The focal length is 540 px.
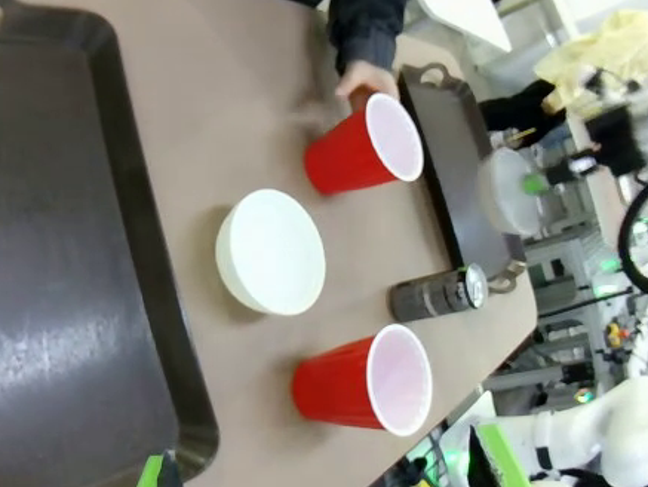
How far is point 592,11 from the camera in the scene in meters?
3.119

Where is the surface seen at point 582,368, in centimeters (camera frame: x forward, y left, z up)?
(250.6, -133.2, -63.9)

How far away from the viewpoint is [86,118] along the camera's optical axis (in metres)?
0.398

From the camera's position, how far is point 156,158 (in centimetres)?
44.6

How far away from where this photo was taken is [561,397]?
2.880 m

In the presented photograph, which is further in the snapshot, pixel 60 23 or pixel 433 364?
pixel 433 364

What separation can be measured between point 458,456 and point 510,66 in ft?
11.274

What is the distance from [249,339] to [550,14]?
3.835m

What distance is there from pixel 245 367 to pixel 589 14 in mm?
3663

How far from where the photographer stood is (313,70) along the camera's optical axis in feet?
2.163

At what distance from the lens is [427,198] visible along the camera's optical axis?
31.46 inches

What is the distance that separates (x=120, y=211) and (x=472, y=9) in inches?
49.75

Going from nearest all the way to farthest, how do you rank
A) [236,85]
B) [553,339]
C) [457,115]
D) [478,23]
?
1. [236,85]
2. [457,115]
3. [478,23]
4. [553,339]

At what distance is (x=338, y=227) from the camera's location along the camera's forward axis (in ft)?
2.020

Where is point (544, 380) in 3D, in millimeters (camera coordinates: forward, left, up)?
(2642, -1181, -725)

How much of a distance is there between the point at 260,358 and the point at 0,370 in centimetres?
23.6

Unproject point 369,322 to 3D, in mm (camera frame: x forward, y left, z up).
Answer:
(616, -53, -92)

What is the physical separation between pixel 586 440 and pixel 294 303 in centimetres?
65.2

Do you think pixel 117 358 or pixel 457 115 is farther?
pixel 457 115

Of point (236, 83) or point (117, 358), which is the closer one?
point (117, 358)

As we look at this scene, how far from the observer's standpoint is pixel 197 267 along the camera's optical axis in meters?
0.454

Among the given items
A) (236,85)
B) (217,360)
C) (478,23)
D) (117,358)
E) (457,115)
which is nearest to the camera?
(117,358)

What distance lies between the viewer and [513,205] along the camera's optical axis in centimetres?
65.5
